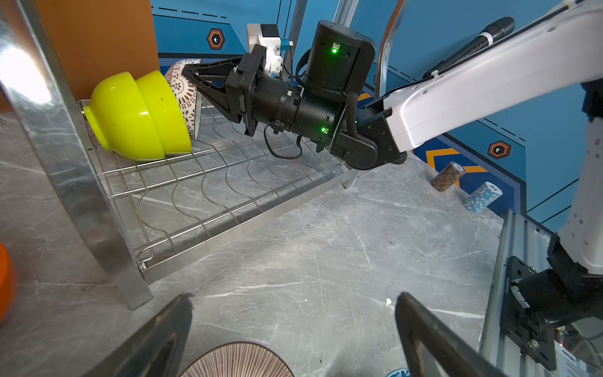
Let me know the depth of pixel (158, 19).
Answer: 42.2 centimetres
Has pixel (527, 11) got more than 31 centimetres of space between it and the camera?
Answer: yes
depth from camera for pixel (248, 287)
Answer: 26.4 centimetres
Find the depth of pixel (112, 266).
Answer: 16.2 centimetres
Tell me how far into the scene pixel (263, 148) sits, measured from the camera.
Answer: 46.1 centimetres
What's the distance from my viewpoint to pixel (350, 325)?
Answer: 26.7 centimetres
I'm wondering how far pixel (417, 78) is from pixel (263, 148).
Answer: 53.1 centimetres
